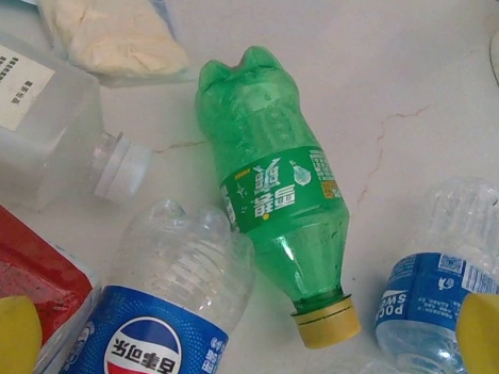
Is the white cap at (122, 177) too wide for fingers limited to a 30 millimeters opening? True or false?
False.
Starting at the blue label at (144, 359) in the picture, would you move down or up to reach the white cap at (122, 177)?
Up.
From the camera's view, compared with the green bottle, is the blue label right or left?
Left.
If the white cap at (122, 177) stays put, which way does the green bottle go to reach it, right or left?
Left.
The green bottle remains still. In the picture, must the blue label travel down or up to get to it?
Up.
